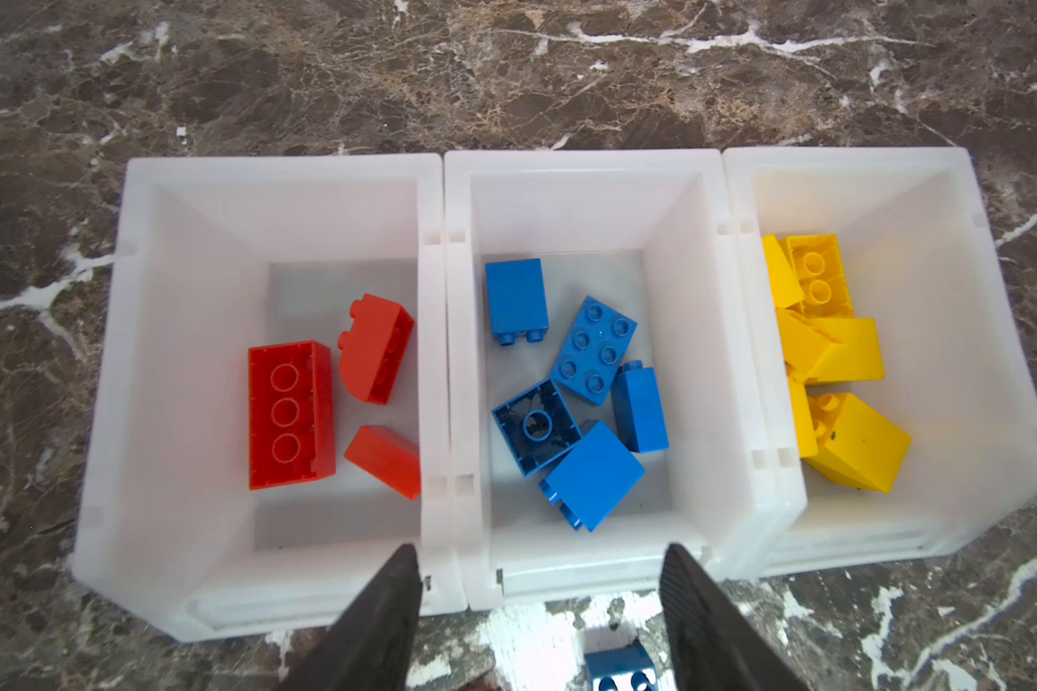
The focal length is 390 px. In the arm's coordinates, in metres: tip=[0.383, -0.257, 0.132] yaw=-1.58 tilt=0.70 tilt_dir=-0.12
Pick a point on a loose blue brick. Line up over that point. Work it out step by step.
Loose blue brick: pixel (620, 667)
Going straight down, the gripper lands at: (516, 498)
Gap right in the picture ≈ 0.050 m
Gap up in the picture ≈ -0.073 m
Picture right, in the arm's axes = (cos(yaw), sin(yaw)) = (cos(-1.58), sin(-1.58)) = (-0.009, -1.000)
Picture up, in the arm's axes = (-sin(yaw), cos(yaw)) = (1.000, -0.009)
Move = gap right × picture right + gap up × picture up = 0.050 × (-0.009, -1.000) + (-0.073) × (1.000, -0.009) = (-0.073, -0.049) m
Goal = tip + move = (0.383, -0.257) + (-0.073, -0.049) = (0.310, -0.306) m
Distance to move = √((-0.073)² + (-0.049)²) = 0.088 m
Lined up to begin with (within 0.02 m)? 0.088 ≥ 0.02, so no
